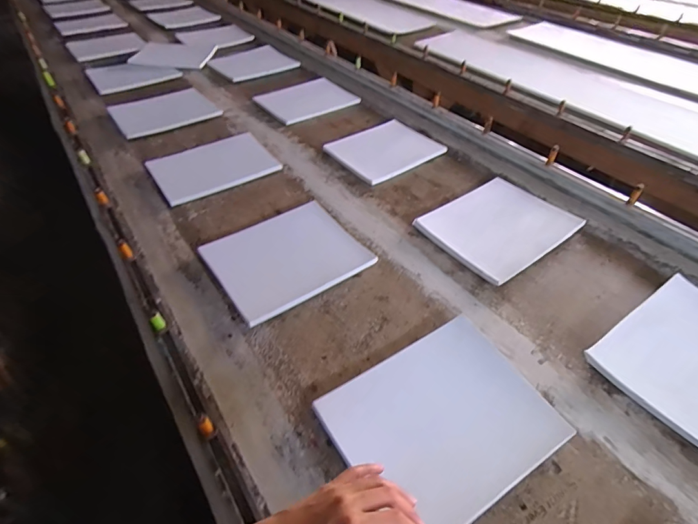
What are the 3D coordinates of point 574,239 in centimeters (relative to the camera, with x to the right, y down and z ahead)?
(44.9, -4.6, 76.0)

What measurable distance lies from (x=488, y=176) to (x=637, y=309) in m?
0.439

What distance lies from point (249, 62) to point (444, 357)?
131.9 centimetres

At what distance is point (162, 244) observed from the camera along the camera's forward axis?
0.733m

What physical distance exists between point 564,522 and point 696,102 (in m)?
1.611

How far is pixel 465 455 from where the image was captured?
0.475 meters

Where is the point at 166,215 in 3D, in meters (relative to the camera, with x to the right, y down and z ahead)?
(-0.396, -0.100, 0.826)

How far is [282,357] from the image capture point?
58.6 centimetres

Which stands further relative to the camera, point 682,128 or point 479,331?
point 682,128

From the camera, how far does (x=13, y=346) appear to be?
1.454 m

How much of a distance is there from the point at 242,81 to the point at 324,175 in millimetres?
671

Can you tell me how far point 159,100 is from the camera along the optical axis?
1.231m

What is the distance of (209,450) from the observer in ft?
1.516

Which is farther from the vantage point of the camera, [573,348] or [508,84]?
[508,84]

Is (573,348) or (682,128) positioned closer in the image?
(573,348)

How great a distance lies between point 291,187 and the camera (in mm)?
897

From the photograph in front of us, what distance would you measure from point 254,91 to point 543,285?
42.08 inches

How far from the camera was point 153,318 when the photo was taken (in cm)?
55.9

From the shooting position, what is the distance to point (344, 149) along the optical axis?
3.304 feet

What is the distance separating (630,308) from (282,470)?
595 millimetres

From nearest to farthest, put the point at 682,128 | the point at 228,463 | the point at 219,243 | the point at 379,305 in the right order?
the point at 228,463, the point at 379,305, the point at 219,243, the point at 682,128

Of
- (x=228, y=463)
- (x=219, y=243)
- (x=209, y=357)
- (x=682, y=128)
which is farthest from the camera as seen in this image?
(x=682, y=128)

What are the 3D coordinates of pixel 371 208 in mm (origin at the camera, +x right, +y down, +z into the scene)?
(50, -118, 837)
